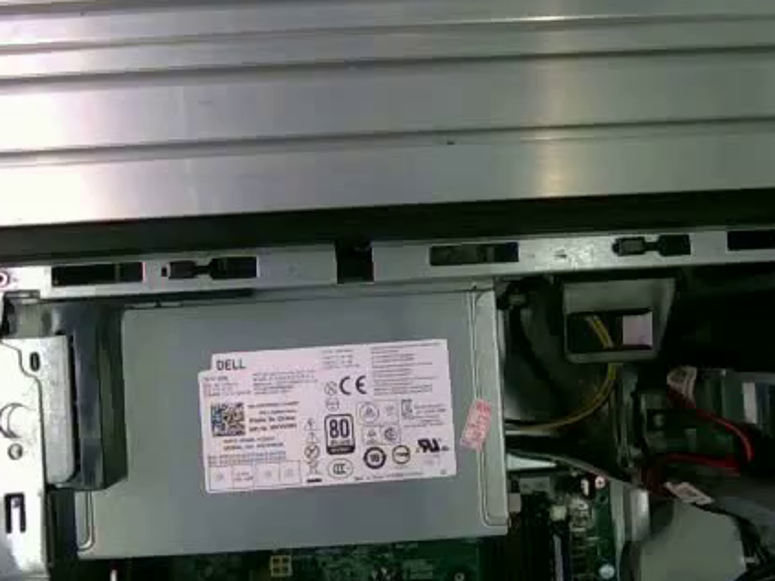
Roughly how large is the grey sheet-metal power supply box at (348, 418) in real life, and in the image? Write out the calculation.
True size: about 11.6 cm
Edges: (126, 432), (501, 409)
Apparent size = sqrt((501 - 126)^2 + (432 - 409)^2) = 376 px
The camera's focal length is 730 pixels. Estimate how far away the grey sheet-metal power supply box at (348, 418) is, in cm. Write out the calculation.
Distance = focal length * true size / apparent size = 730 * 11.6 / 376 = 22.5 cm
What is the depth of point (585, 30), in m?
0.390
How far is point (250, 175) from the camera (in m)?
0.384
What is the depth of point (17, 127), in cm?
38.1
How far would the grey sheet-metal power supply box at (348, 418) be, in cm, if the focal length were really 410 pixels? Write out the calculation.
Distance = focal length * true size / apparent size = 410 * 11.6 / 376 = 12.6 cm
